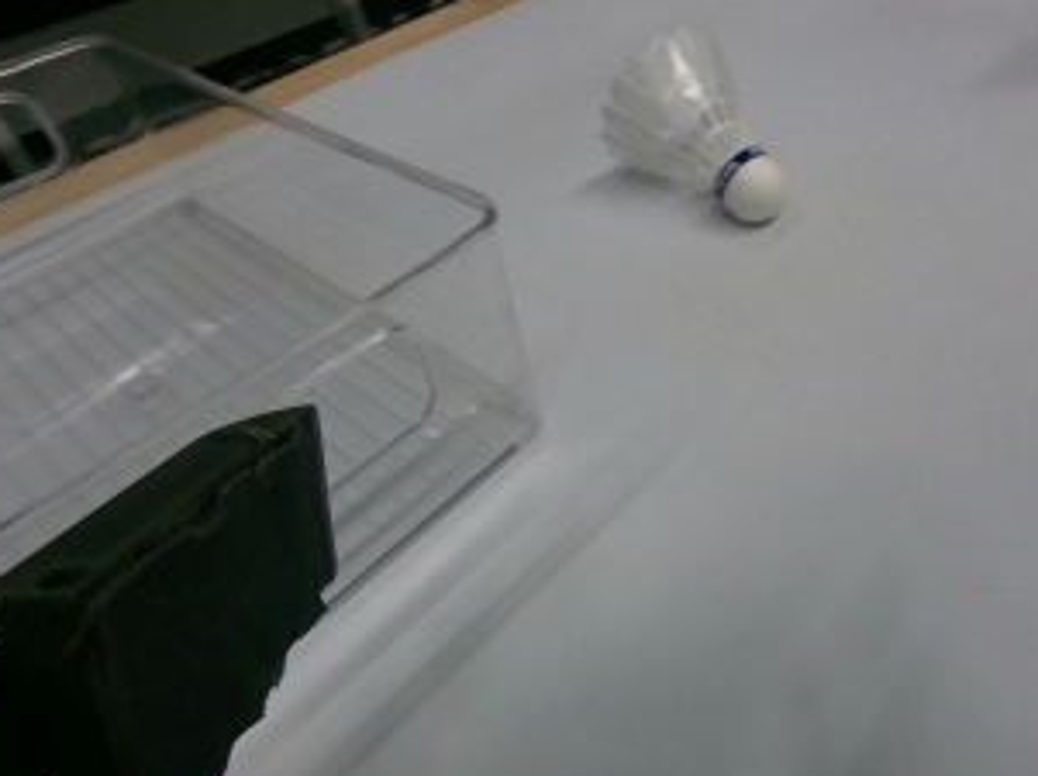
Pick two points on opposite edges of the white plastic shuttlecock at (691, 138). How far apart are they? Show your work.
Physical span ~ 4.8 cm
Edge pixels: (635, 168), (736, 116)
Span in pixels = sqrt((736 - 635)**2 + (168 - 116)**2) = 114 px
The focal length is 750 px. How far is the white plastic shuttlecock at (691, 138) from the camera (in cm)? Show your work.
Distance = focal length * physical span / span in pixels = 750 * 4.8 / 114 = 31.6 cm
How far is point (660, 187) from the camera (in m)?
0.333
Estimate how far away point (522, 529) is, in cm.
21.3
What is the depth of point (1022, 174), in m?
0.318
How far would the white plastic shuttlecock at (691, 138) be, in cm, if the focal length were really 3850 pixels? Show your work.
Distance = focal length * physical span / span in pixels = 3850 * 4.8 / 114 = 162.1 cm
